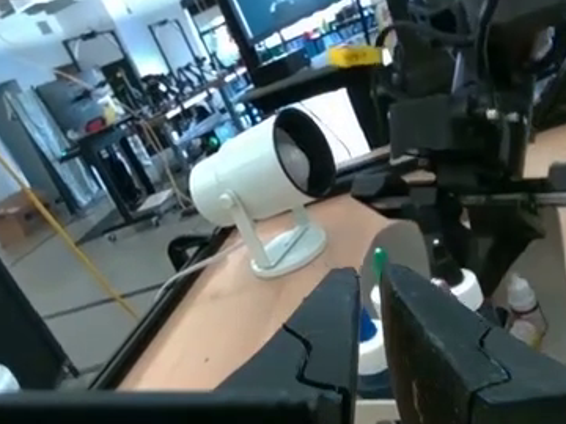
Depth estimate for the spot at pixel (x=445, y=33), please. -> 0.32 meters
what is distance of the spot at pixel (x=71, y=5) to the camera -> 4.98 meters
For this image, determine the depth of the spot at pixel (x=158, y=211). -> 4.47 meters
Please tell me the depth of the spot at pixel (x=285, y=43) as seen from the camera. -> 1.35 meters
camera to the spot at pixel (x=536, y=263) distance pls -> 0.38 meters
